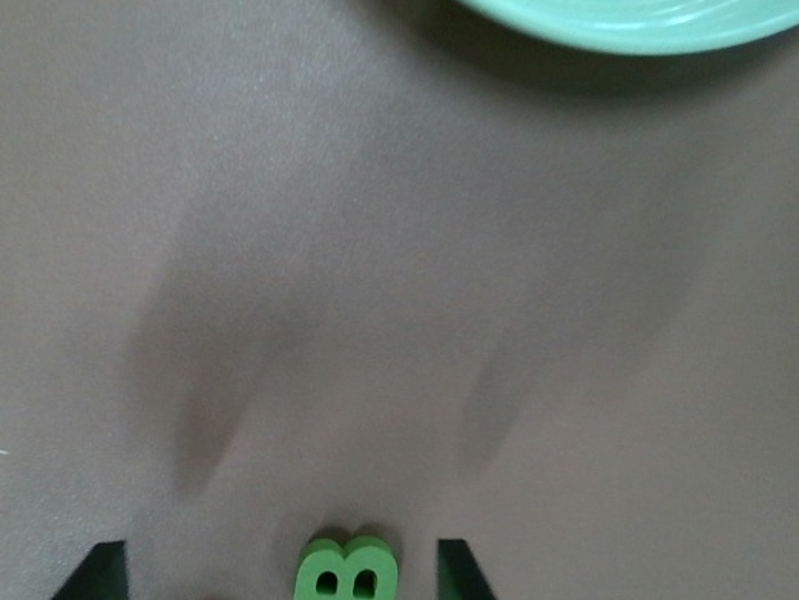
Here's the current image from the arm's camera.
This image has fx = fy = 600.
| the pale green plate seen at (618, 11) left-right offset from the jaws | Right: 91 mm. |
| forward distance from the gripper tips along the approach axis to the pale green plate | 11 mm. |
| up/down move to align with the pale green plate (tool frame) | Up: 148 mm. |
